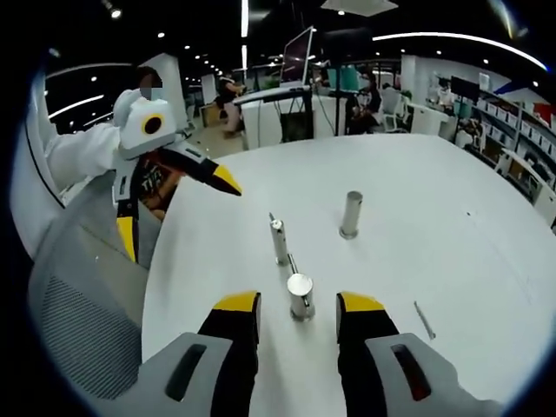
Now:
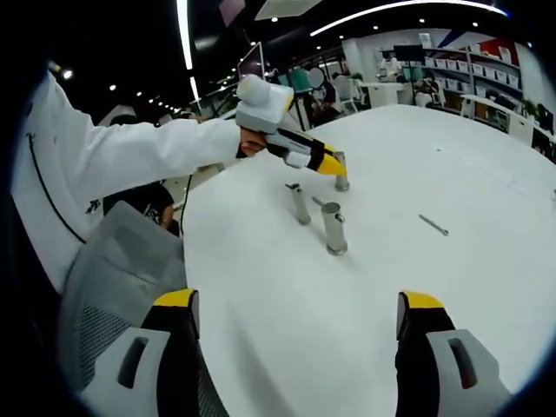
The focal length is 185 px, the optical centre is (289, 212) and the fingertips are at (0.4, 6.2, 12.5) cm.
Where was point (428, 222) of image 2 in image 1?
[420, 315]
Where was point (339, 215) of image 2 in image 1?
[308, 298]
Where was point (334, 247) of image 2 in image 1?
[297, 313]
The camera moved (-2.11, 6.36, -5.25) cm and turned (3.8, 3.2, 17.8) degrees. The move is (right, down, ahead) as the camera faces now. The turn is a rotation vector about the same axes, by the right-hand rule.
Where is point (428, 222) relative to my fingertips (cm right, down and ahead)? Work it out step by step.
Match in image 1: (420, 315)
Lens distortion: too large to triangulate
Depth ≈ 19.9 cm
Right of the camera ≈ 18.9 cm
Down from the camera ≈ 1.3 cm
Offset = (right, down, depth) − fingertips = (18.9, 1.3, 19.9) − (0.4, 6.2, 12.5) = (18.5, -4.9, 7.4) cm
Between the fingers? no
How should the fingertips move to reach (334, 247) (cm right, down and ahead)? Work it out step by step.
Match in image 1: (297, 313)
Lens distortion: too large to triangulate
Depth ≈ 20.8 cm
Right of the camera ≈ 5.2 cm
Down from the camera ≈ 4.0 cm
Offset = (right, down, depth) − fingertips = (5.2, 4.0, 20.8) − (0.4, 6.2, 12.5) = (4.8, -2.2, 8.3) cm
Between the fingers? no
